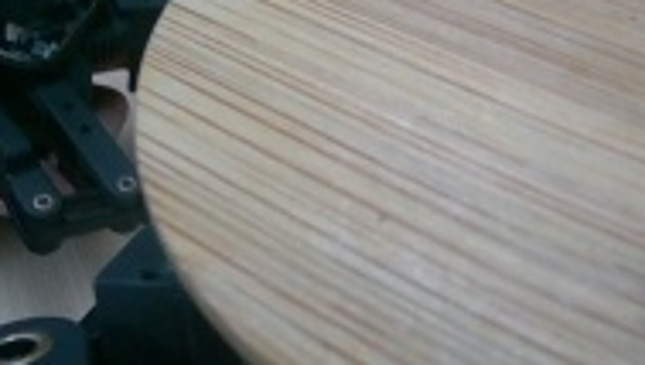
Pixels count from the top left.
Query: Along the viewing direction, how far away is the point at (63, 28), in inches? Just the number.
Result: 9.8
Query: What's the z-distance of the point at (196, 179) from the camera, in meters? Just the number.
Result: 0.069
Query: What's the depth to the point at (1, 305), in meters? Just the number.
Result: 0.310
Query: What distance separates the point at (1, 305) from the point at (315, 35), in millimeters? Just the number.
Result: 266
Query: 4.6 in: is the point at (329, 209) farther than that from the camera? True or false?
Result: false
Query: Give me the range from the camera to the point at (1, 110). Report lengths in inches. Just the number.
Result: 9.3
